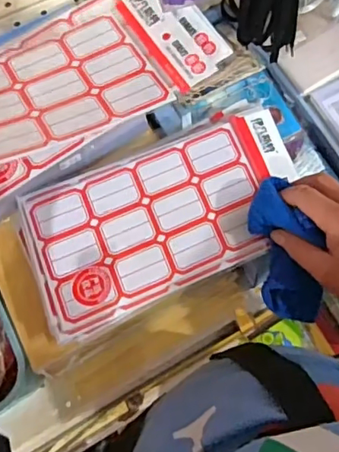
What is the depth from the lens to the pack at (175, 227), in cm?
48.2
